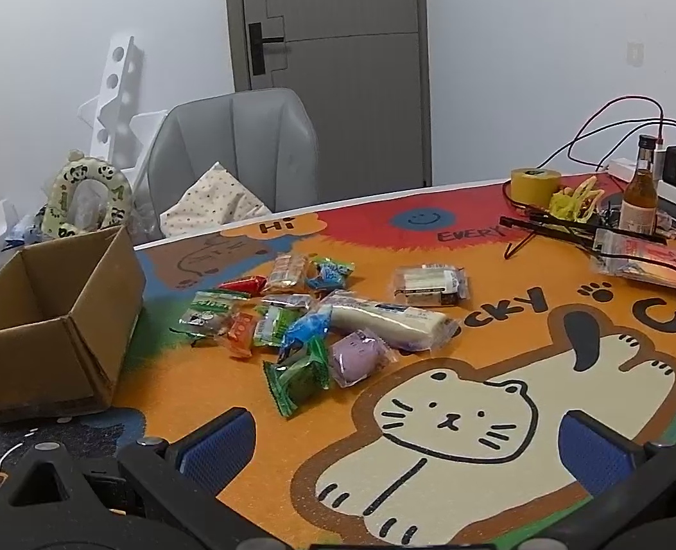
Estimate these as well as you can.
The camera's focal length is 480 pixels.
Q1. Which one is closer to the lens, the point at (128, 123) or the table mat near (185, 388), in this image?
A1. table mat near (185, 388)

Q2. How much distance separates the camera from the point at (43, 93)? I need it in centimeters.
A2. 171.2

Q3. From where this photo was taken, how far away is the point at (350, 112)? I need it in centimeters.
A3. 207.5

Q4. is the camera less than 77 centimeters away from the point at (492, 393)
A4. Yes

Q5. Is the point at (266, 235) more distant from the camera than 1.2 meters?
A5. No

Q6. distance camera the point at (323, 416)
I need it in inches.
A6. 13.8

